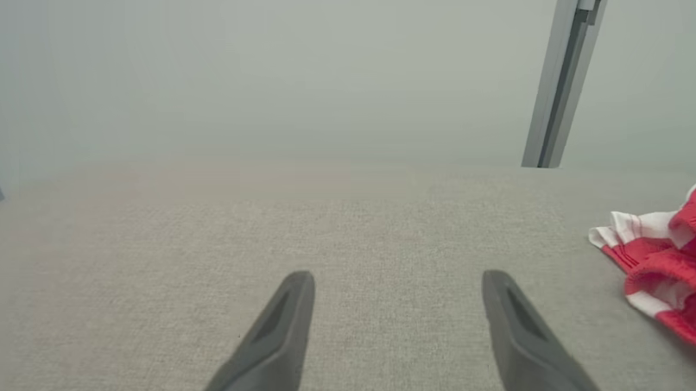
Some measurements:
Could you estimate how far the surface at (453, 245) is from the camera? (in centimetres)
It's roughly 28.0 cm from the lens.

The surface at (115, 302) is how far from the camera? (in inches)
It's 9.8 in away.

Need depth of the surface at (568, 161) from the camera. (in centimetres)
About 69.1 cm from the camera.

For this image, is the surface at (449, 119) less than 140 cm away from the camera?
yes

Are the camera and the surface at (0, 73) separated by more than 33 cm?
yes

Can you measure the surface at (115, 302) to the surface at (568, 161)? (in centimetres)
68.4 cm or so.

